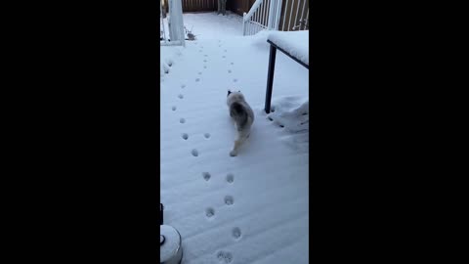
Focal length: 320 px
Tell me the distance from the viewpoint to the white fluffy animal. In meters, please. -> The camera's distance to the white fluffy animal comes out to 2.09 metres.
